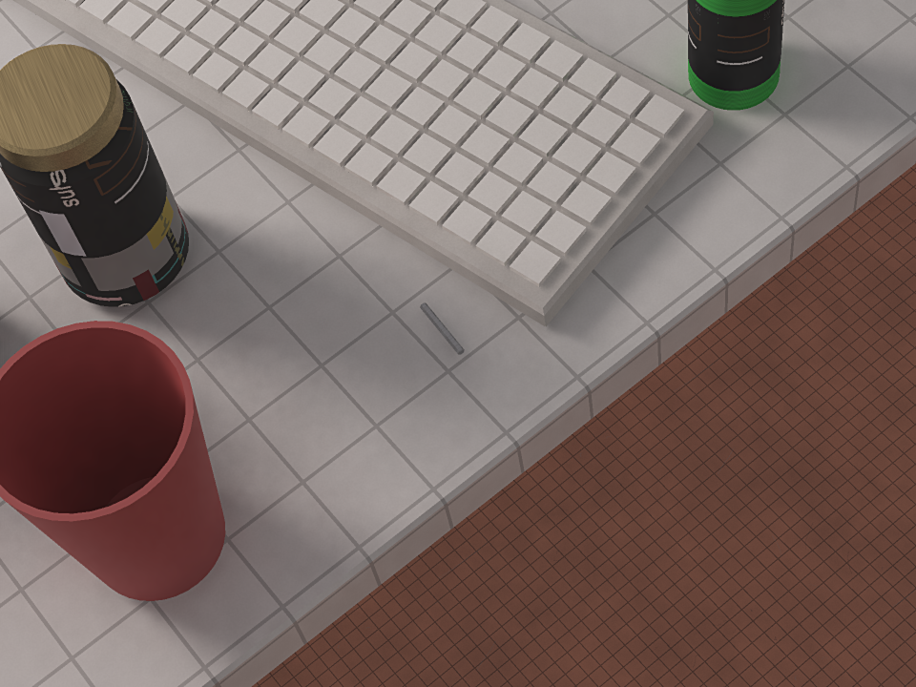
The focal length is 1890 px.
[INFO] far object the cup near (103, 448) vs the surface at (499, 614): The surface at (499, 614)
[INFO] less depth (the surface at (386, 35) vs the surface at (87, 129)): The surface at (87, 129)
[INFO] line length the surface at (499, 614) to the jar near (89, 176): 95.2 centimeters
[INFO] depth to the jar near (89, 176): 76.8 centimeters
[INFO] which farther the surface at (83, 443) or the surface at (169, 92): The surface at (169, 92)
[INFO] the surface at (904, 16) z distance from camera: 89.1 centimeters
